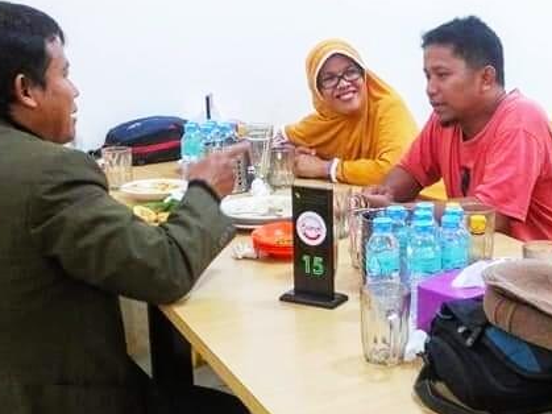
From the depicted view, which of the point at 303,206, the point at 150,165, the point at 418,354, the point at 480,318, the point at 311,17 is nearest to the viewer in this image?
the point at 480,318

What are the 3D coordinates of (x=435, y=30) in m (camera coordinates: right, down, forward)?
(0.40, -0.44, 2.25)

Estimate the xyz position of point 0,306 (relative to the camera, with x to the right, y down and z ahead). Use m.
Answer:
(-0.43, 0.16, 1.48)

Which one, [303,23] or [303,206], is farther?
[303,23]

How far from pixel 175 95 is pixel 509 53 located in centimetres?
158

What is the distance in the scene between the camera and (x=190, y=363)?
202cm

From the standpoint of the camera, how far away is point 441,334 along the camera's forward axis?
1.15 meters

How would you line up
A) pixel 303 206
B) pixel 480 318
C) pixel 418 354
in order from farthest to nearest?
pixel 303 206, pixel 418 354, pixel 480 318

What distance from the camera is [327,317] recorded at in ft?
4.96

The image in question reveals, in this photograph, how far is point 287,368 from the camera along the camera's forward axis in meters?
1.29

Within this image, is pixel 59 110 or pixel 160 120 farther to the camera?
pixel 160 120

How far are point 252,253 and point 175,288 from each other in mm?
367

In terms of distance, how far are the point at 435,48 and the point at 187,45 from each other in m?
1.49

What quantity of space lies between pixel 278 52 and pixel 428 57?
1481 millimetres

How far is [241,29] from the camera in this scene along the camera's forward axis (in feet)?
11.7

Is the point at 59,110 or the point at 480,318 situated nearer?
the point at 480,318

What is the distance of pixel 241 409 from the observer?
1.89 m

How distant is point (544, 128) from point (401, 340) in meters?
1.00

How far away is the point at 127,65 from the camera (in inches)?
134

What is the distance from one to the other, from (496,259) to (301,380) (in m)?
0.67

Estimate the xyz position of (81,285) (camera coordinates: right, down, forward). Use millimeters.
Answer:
(-315, 129, 1525)

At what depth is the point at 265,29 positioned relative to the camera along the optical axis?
359 centimetres

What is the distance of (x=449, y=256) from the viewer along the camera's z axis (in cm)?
161
